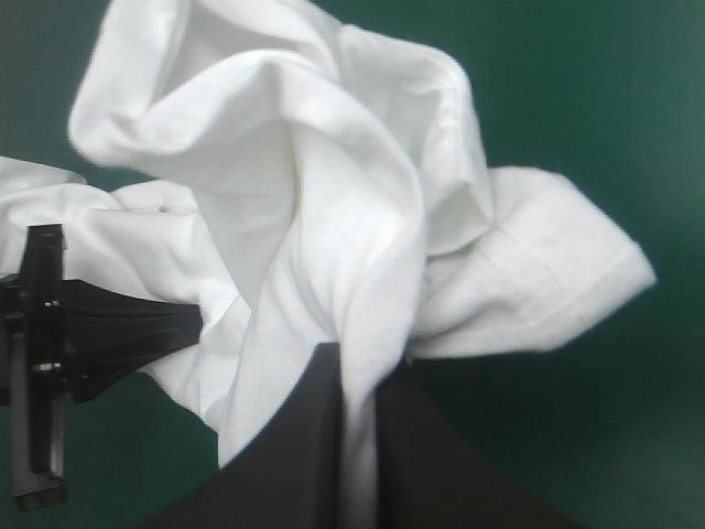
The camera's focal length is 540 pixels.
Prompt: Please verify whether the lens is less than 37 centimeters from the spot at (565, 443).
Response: Yes

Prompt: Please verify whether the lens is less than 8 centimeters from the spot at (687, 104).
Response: No

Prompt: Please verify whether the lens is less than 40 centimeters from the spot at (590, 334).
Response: Yes

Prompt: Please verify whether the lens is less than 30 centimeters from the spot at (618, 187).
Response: Yes

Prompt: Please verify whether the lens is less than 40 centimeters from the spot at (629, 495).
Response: Yes

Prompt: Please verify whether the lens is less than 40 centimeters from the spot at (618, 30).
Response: Yes

